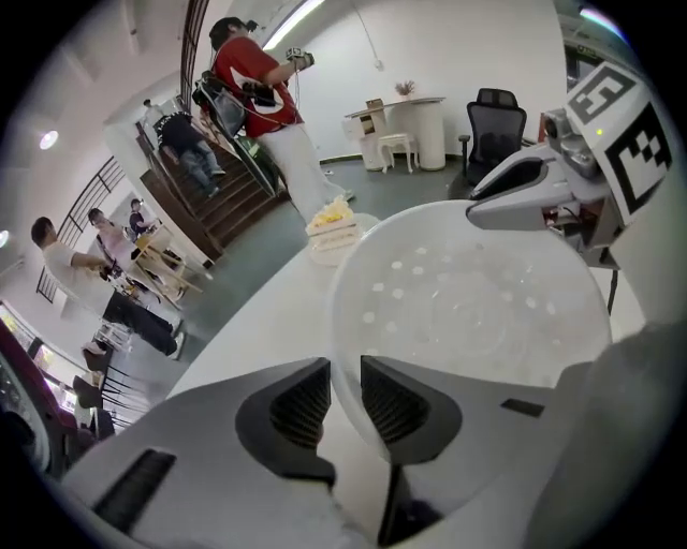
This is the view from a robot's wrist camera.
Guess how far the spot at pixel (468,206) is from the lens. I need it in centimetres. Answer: It's about 13.8 cm away.
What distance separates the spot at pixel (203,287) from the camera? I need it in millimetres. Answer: The depth is 1472 mm.
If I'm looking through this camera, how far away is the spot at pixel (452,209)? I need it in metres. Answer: The spot at pixel (452,209) sits about 0.147 m away.
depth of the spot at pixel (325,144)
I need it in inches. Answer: 95.7 in, roughly.
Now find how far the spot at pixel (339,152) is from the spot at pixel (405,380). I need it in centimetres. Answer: I'd say 320.7 cm.
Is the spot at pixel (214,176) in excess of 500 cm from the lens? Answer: No.
